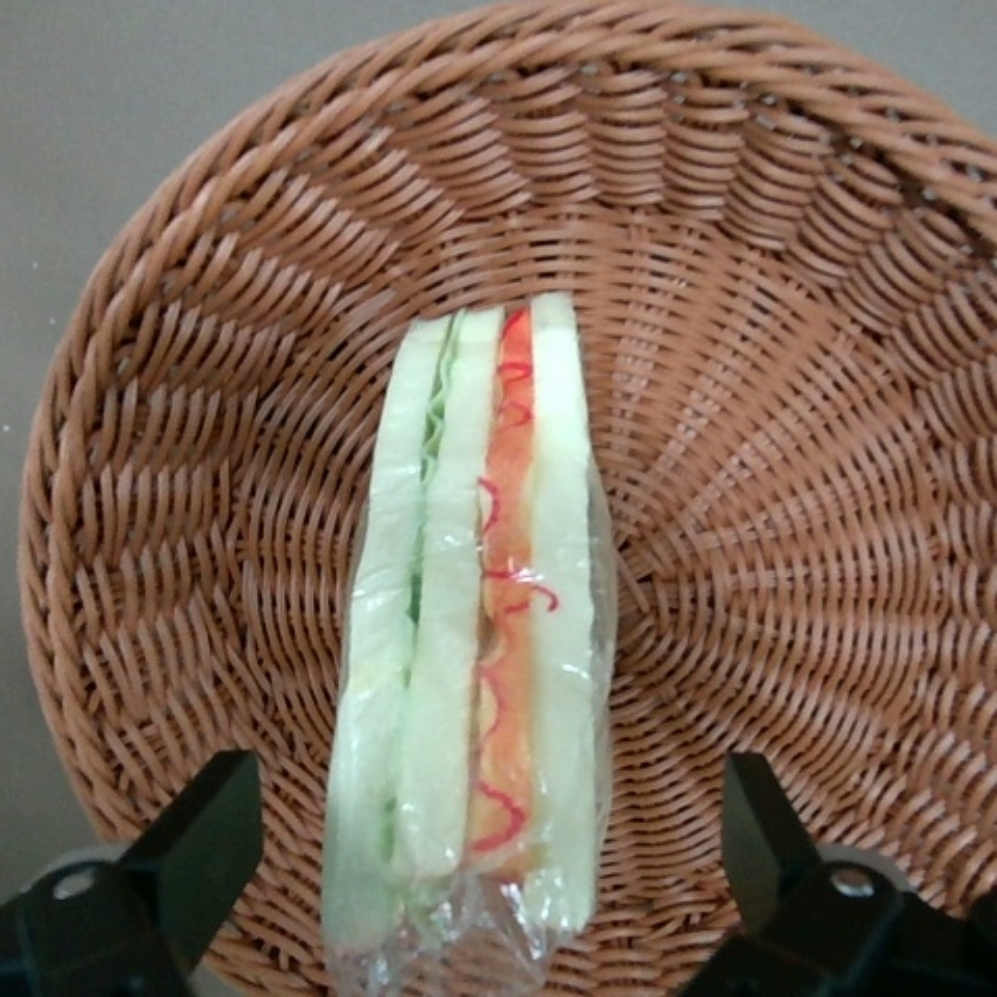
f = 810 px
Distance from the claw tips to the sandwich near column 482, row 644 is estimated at 27 mm.
